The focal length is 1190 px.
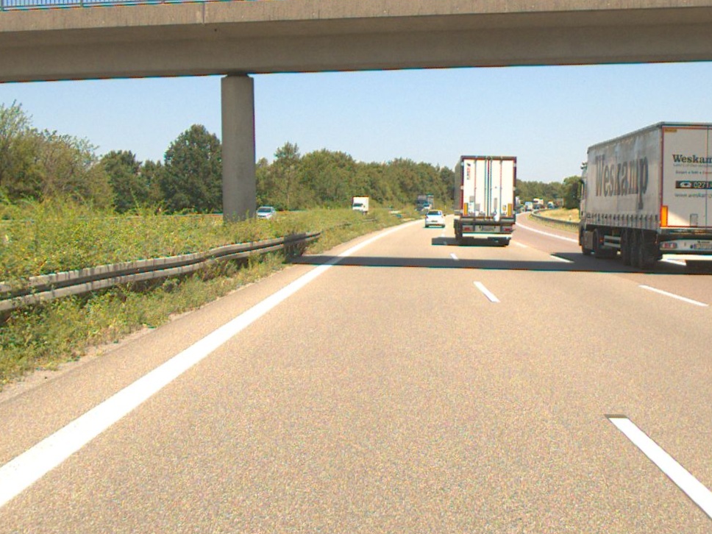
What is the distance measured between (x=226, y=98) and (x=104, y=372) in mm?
25341

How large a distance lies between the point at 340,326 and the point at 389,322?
101 centimetres

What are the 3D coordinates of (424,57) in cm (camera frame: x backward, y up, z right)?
(-3406, 577, 198)

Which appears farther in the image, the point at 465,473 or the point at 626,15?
the point at 626,15

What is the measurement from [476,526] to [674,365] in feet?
21.9

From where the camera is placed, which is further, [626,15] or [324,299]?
[626,15]

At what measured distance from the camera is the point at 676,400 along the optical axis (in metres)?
9.77

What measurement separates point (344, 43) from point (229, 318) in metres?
18.9

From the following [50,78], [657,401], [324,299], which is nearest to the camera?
[657,401]

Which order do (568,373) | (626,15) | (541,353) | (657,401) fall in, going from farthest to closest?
(626,15)
(541,353)
(568,373)
(657,401)

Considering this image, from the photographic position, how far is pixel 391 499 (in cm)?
634

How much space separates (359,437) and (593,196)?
3683 centimetres

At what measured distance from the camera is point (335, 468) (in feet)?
23.5

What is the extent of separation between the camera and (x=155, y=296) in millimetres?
19217

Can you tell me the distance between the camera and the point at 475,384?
10626 millimetres

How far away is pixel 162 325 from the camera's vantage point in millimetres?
16046

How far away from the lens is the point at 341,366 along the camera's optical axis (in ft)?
38.8

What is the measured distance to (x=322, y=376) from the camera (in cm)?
1108

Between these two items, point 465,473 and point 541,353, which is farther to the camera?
point 541,353

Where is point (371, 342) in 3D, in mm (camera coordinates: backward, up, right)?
(-14118, -846, 185)

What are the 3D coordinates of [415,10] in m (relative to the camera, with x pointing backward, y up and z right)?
(-31.94, 6.63, 1.61)

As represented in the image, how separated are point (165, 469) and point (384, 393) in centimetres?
320

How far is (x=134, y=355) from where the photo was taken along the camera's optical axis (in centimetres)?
1256
